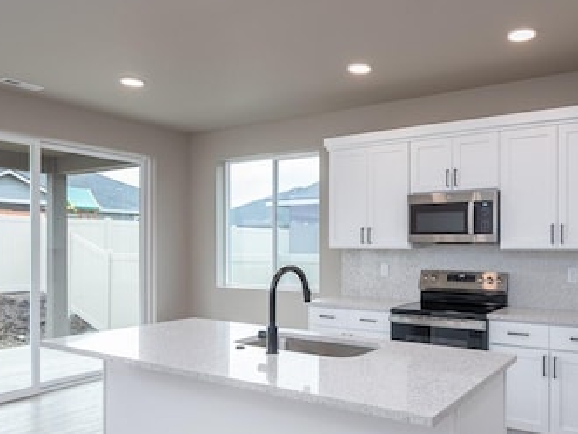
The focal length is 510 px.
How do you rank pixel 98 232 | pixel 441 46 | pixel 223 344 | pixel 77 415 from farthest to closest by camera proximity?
1. pixel 98 232
2. pixel 77 415
3. pixel 441 46
4. pixel 223 344

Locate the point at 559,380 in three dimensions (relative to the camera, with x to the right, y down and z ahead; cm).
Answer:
(176, 106, 302)

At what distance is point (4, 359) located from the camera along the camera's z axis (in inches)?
191

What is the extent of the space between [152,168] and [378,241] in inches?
114

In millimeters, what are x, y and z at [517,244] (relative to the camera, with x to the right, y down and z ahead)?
(1674, 202, 3485)

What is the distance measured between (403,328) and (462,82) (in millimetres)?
2006

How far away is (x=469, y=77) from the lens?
3.84 m

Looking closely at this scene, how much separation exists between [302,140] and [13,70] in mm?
2447

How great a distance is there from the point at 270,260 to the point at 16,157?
2.49m

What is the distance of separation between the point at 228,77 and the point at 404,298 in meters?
2.35

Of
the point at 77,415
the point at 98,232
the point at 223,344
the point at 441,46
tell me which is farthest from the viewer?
the point at 98,232

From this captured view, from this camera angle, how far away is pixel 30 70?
13.8 ft

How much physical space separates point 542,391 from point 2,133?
15.7 ft

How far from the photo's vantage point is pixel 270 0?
2812 millimetres

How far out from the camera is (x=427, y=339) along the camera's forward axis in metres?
3.57

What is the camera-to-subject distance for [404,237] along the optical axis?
4111mm

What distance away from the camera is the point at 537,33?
2.99 m

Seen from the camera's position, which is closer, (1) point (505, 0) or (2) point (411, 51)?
(1) point (505, 0)

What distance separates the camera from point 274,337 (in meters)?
2.20

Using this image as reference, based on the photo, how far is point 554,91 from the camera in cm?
369

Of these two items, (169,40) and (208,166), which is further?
(208,166)

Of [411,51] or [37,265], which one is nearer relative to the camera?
[411,51]

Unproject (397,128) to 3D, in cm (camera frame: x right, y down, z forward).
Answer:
(101, -80, 456)
